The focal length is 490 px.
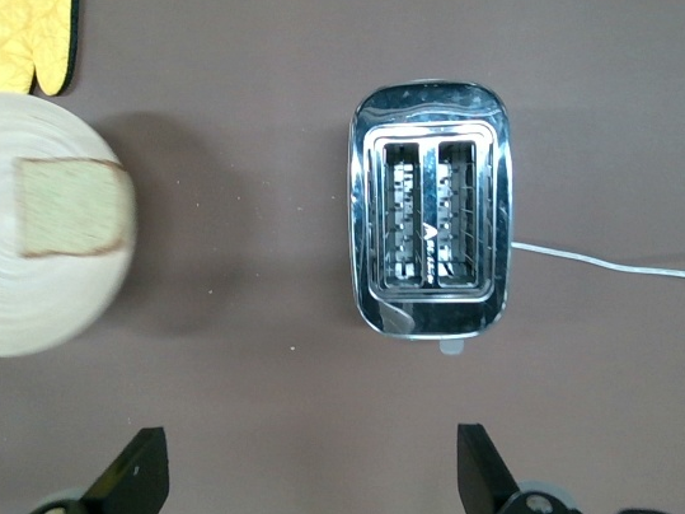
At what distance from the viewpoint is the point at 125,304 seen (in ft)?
2.351

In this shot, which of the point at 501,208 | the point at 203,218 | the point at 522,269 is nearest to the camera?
the point at 501,208

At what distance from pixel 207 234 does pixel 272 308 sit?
0.450 feet

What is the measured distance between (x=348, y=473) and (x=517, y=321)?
1.065ft

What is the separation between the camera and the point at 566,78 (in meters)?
0.606

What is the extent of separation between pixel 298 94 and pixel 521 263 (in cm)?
36.9

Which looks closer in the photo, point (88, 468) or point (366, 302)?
point (366, 302)

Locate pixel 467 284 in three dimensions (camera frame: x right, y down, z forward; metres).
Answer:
(0.121, 0.027, 0.479)

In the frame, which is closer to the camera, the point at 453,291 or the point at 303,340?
the point at 453,291

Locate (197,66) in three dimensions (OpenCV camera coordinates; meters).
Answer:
(-0.196, -0.257, 0.661)

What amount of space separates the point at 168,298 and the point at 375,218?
375 mm

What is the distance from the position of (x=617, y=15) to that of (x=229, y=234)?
564 millimetres

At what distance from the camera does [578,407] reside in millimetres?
656

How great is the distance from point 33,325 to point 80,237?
0.120 metres

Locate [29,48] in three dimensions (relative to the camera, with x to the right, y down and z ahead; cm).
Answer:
(-43.0, -28.6, 67.0)

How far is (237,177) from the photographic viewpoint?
67.3 centimetres

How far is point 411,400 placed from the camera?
0.684m

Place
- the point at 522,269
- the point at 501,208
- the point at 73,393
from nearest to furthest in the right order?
the point at 501,208
the point at 522,269
the point at 73,393

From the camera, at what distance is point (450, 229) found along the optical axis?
48.0 cm

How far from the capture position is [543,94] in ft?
2.007

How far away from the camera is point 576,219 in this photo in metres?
0.626

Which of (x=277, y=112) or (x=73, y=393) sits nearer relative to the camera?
(x=277, y=112)

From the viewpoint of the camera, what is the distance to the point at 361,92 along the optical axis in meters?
0.639
